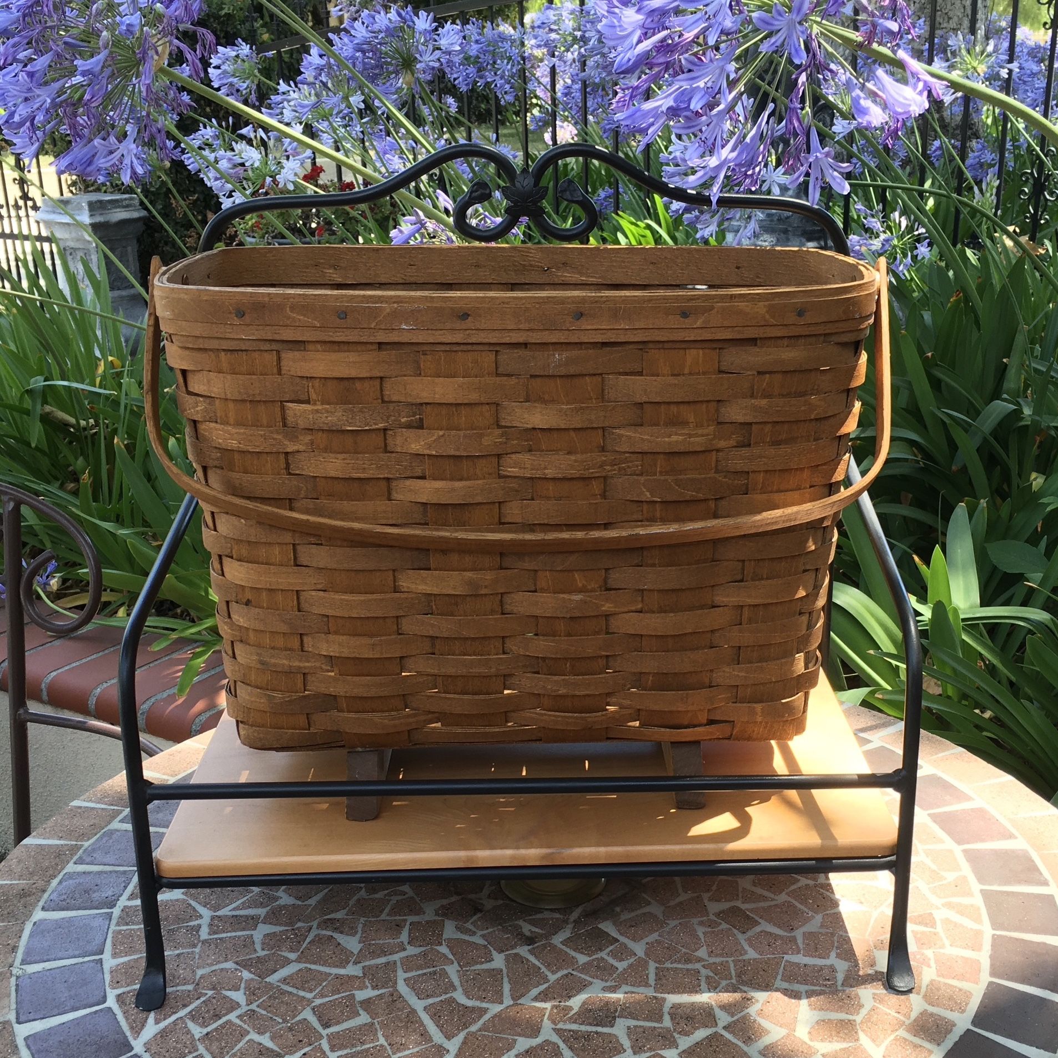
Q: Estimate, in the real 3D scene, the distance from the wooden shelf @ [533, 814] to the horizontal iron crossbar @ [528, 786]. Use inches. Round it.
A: Roughly 3 in.
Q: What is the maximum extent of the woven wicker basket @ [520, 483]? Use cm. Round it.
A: Roughly 39 cm.
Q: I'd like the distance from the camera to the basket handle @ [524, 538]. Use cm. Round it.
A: Roughly 94 cm.
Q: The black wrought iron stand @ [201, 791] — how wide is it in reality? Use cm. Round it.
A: Roughly 44 cm.
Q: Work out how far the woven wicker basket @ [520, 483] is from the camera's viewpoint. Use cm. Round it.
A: Roughly 95 cm.
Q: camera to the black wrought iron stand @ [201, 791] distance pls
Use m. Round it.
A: Roughly 1.00 m.
